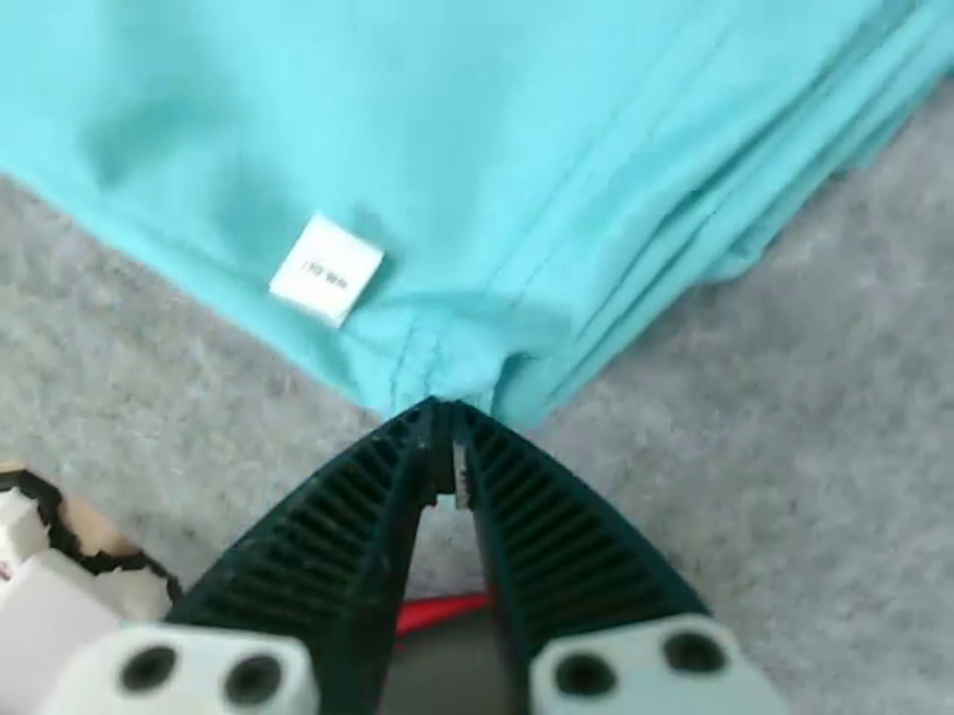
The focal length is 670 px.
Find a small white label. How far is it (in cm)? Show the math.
Pixel: (325, 268)
Endpoints: (290, 250), (362, 293)
Size in pixels = sqrt((362 - 290)^2 + (293 - 250)^2) = 84 px
Actual size ≈ 1.9 cm
Depth = focal length * actual size / size in pixels = 670 * 1.9 / 84 = 15.2 cm
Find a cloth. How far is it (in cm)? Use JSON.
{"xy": [492, 134], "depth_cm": 13.3}
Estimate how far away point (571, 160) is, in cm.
13.1
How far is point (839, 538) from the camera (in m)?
0.179
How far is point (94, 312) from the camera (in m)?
0.189
